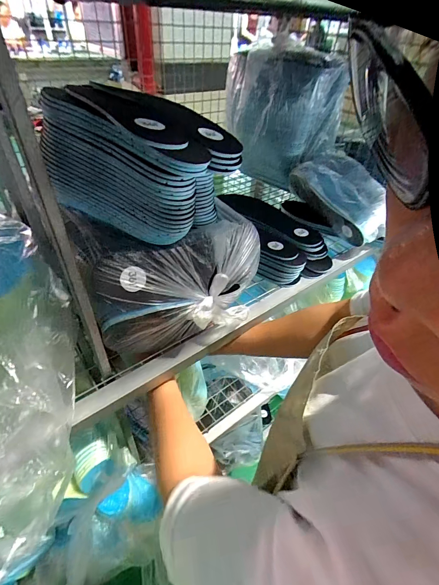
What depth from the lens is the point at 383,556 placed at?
121mm

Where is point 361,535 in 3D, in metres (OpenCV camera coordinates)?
(0.062, 0.105, 0.132)

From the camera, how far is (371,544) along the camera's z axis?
0.415 feet

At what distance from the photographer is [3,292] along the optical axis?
284mm

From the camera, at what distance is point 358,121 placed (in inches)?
29.99

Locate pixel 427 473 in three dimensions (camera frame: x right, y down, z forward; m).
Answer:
(0.097, 0.084, 0.143)

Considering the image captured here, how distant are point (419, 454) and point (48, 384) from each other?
287 millimetres

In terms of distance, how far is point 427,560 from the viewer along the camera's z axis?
11.3cm

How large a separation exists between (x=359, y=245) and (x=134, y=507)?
0.644 metres

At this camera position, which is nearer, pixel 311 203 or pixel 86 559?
pixel 86 559

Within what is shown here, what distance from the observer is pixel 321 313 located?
421 millimetres

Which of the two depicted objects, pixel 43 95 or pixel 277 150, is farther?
pixel 277 150

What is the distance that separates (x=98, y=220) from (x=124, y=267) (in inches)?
2.85

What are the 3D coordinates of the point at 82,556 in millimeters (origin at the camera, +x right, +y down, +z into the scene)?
(-219, 423, 490)

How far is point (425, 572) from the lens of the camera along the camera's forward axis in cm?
11.0

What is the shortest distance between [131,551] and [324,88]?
1.010 meters

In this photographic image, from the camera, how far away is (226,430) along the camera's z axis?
2.352ft

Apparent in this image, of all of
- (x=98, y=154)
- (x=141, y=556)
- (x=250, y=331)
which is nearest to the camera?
(x=98, y=154)

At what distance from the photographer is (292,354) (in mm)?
452

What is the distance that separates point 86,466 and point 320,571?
37.5 centimetres

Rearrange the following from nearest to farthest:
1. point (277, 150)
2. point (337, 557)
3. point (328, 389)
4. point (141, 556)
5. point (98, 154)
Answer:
point (337, 557) < point (328, 389) < point (98, 154) < point (141, 556) < point (277, 150)

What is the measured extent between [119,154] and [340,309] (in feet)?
1.046
